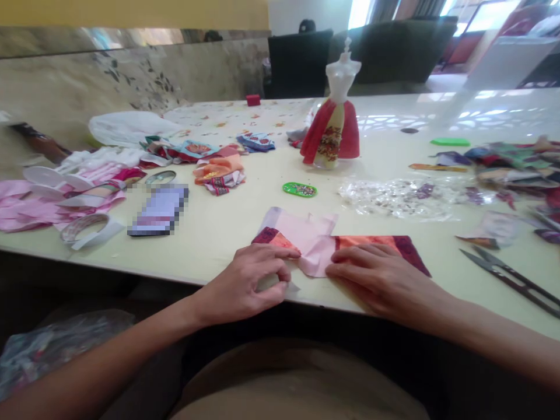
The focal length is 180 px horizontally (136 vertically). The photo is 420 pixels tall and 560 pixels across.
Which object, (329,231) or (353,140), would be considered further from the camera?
(353,140)

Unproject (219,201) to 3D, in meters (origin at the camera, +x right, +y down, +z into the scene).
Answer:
(-0.135, -0.025, 0.401)

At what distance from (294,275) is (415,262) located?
17.6 centimetres

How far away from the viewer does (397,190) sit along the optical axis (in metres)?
0.39

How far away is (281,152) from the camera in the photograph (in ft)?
1.81

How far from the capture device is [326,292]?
0.24 m

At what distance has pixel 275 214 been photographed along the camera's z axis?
1.165ft

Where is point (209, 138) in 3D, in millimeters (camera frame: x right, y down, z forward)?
(-261, -345, 671)

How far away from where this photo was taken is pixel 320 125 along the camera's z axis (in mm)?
385

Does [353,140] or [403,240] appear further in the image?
[353,140]

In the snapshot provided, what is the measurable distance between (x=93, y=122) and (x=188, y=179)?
490 millimetres

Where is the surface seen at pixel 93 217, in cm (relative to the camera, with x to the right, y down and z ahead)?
(-38.6, 2.2, 36.3)

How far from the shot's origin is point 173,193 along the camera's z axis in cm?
42.0

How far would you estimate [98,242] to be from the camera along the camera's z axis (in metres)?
0.32

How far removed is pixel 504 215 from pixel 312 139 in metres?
0.40

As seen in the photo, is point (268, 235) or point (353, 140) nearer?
point (268, 235)

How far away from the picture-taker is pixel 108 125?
61.9 cm

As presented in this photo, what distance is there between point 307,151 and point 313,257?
0.32m

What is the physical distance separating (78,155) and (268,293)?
2.657 feet

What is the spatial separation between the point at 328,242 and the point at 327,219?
0.205 feet

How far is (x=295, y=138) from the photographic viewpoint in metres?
0.57
